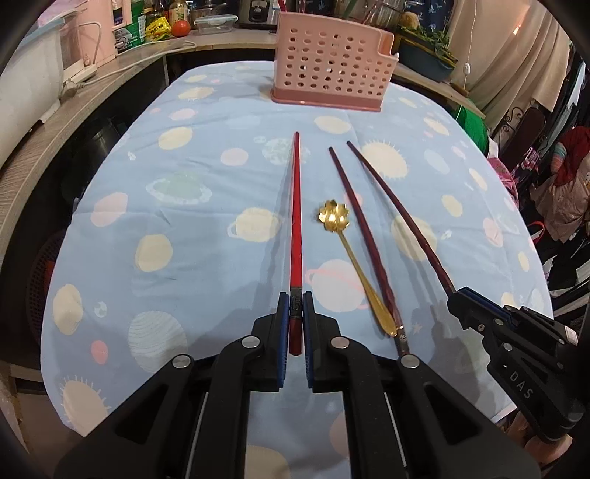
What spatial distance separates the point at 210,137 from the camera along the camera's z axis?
9.17 inches

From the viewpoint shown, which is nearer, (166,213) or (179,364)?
(179,364)

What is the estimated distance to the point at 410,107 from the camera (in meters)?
0.376

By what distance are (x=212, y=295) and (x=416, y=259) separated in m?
0.173

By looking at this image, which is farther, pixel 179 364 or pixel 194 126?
pixel 194 126

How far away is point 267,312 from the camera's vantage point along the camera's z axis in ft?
0.485

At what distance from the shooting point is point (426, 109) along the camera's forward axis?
0.400 metres

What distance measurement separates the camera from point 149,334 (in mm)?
125

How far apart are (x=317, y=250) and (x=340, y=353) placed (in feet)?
0.362

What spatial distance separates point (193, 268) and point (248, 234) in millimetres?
51

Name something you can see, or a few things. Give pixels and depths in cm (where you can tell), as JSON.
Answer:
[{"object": "pink perforated utensil basket", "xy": [332, 74], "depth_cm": 25.9}, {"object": "gold flower-bowl spoon", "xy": [350, 254], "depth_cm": 17.9}, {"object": "blue planet-print cloth", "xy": [184, 221], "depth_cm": 17.3}, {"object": "wooden counter", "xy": [55, 122]}, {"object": "bright red chopstick", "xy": [295, 221], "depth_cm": 18.5}]

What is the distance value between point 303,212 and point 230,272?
80 mm

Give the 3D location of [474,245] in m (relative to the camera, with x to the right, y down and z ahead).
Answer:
(0.208, 0.007, 0.204)

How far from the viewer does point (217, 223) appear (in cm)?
17.7

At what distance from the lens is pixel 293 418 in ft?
0.368

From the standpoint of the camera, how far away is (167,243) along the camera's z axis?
161 millimetres

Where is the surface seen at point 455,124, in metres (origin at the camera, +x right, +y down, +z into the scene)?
(0.394, -0.283, 0.404)

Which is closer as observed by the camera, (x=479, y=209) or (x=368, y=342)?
(x=368, y=342)
